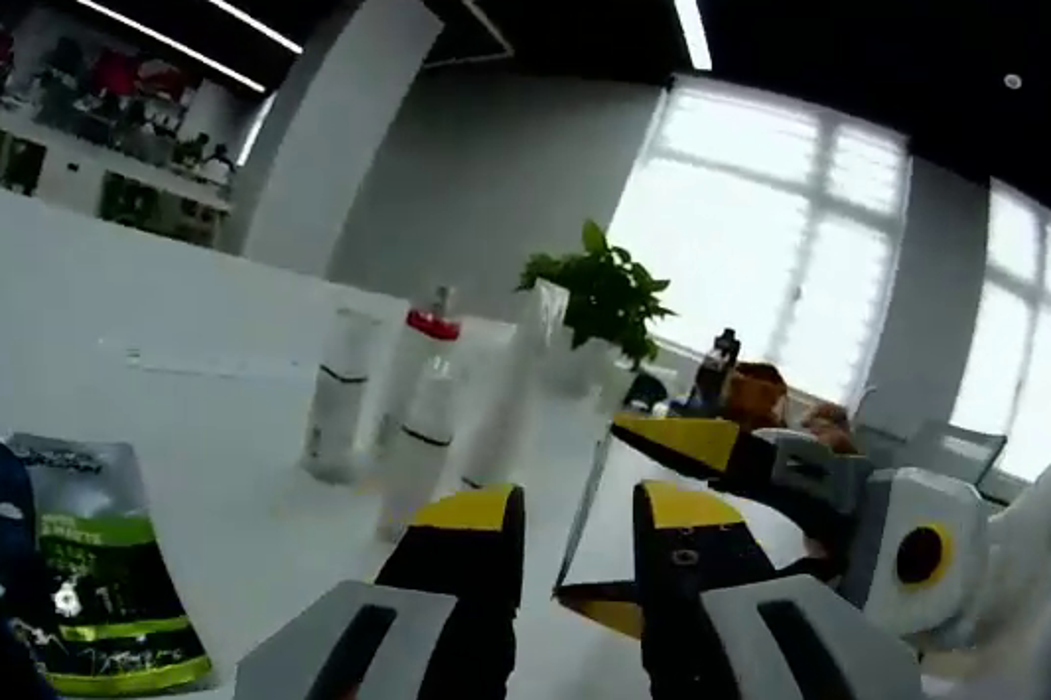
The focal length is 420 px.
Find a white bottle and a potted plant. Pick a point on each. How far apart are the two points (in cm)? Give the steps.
White bottle: pixel (420, 442), depth ≈ 21.3 cm
Potted plant: pixel (614, 290), depth ≈ 92.9 cm
Gap in the image plane ≈ 20.5 cm
Depth gap = 92.9 − 21.3 = 71.6 cm
Straight-line distance = √(gap in the image plane² + depth gap²) = √(20.5² + 71.6²) = 74.5 cm
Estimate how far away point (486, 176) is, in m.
2.89
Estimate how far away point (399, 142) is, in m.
3.34
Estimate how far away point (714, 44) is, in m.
2.21
